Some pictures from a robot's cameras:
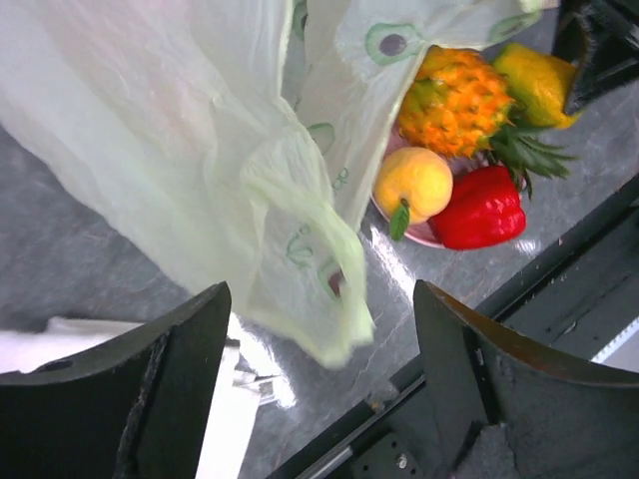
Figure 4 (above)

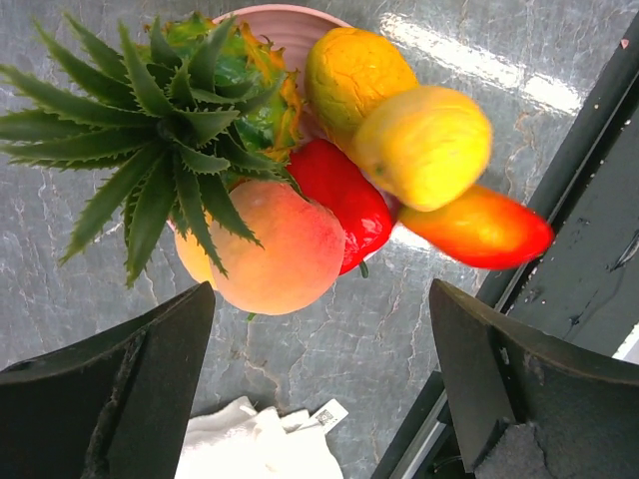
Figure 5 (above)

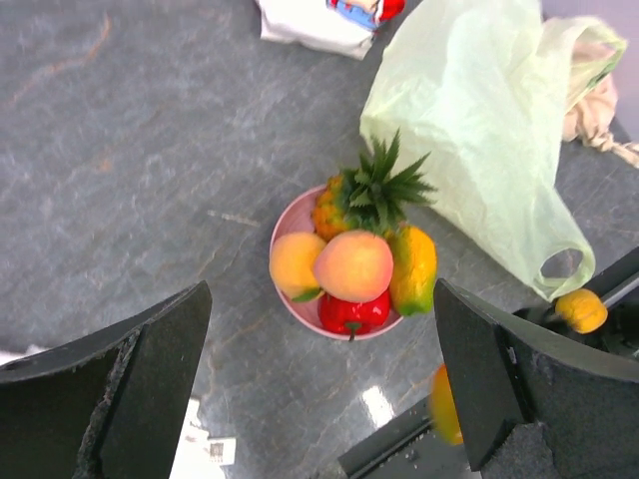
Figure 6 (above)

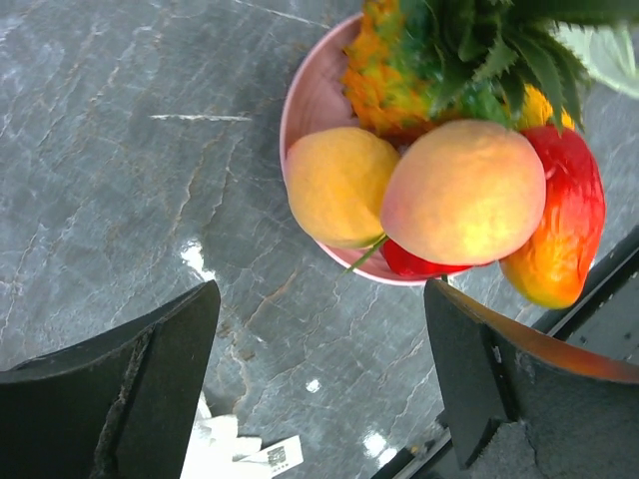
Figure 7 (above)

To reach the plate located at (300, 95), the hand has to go left.
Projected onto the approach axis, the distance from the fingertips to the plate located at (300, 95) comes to 16.5 centimeters.
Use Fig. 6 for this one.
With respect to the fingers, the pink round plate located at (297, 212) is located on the left.
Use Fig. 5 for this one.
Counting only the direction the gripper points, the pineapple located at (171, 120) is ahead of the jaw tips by 5.0 centimeters.
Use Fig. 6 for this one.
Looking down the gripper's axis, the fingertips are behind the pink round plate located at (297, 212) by 26.7 centimeters.
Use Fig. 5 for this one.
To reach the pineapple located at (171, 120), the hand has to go left.
